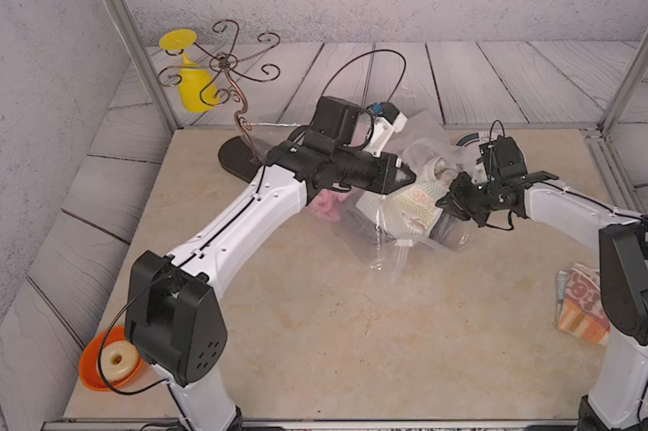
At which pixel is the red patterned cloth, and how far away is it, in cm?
(579, 312), 87.2 cm
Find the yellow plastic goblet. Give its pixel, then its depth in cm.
(199, 90), 85.0 cm
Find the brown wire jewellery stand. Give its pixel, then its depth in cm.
(219, 90), 85.7 cm
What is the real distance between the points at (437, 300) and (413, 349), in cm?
11.1
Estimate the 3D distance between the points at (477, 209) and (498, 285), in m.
0.195
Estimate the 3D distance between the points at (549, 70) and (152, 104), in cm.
101.3
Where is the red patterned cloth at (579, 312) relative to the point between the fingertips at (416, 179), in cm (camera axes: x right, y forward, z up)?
32.1, 8.2, -25.7
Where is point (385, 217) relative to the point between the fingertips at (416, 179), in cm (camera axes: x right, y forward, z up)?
-5.3, 4.0, -7.0
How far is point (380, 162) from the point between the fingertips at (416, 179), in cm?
10.3
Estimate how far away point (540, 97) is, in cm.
121.3
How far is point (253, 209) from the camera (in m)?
0.534
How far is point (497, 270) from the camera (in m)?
0.963
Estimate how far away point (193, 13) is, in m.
1.021
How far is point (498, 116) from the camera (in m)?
1.254
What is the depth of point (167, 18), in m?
1.027
